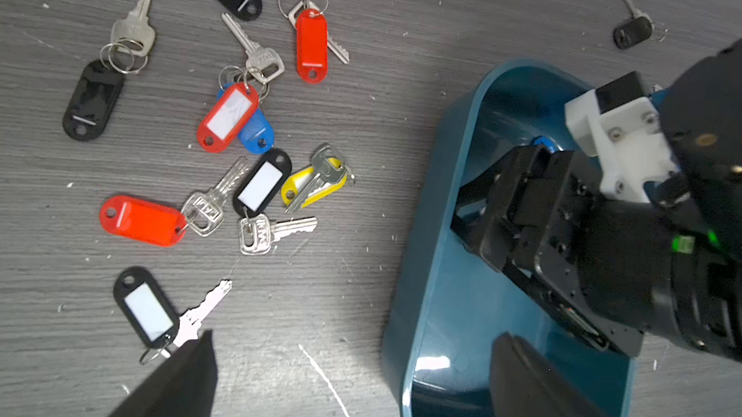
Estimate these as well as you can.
Prompt: Sharing only one half of the picture, right or left, which half would mostly leave out the bare silver key seen at column 131, row 27?
Response: right

Prompt: If the camera had to dodge the red-tagged key seen at column 135, row 218, which way should it dodge, left or right?
Response: right

Prompt: Counting items across the picture from one side, which side, left or right, should you count from for the bare silver key seen at column 131, row 27 to be counted after the red tag seen at column 313, row 64?
Response: right

Prompt: Drawing a vertical line through the red-tagged key seen at column 135, row 218, how many of the red tag seen at column 313, row 64 and the red-tagged key seen at column 135, row 218 lie strictly to its right in the picture: none or one?
Response: one

